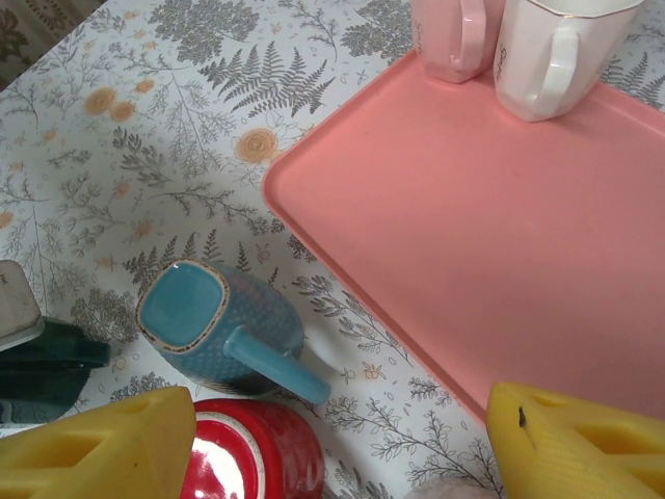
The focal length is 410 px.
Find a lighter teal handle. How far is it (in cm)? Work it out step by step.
Pixel: (243, 347)
Opposite edges: (271, 380), (284, 356)
Size in pixels = √((284 − 271)² + (380 − 356)²) = 27 px
True size ≈ 1.5 cm
Depth = focal length × true size / size in pixels = 410 × 1.5 / 27 = 22.8 cm
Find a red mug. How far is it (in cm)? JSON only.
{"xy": [255, 449], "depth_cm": 19.7}
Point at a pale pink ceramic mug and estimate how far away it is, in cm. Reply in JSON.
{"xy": [447, 54], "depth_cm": 33.0}
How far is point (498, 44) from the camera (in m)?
0.302
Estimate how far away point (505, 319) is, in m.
0.280
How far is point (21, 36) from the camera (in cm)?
54.8
